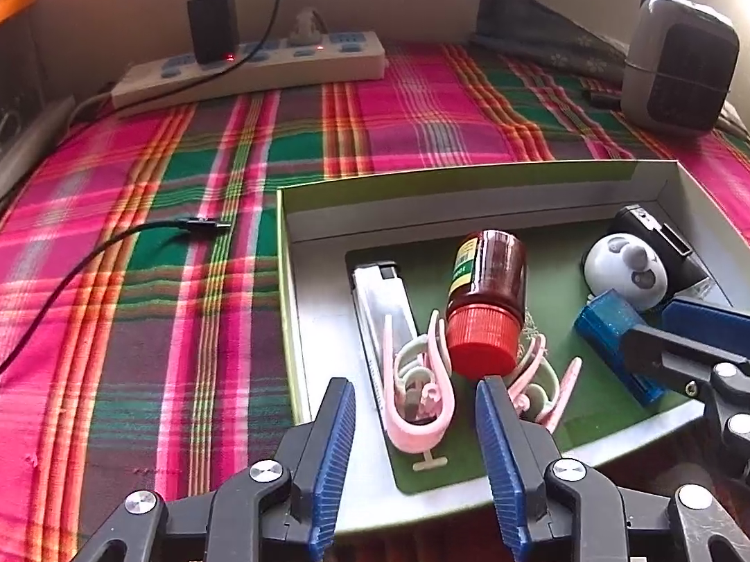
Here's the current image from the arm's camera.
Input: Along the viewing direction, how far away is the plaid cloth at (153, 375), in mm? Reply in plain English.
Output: Close to 156 mm.
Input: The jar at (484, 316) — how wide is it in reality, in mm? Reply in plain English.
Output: About 29 mm, judging by the image.
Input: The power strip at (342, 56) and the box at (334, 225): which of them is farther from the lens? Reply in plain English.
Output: The power strip is further.
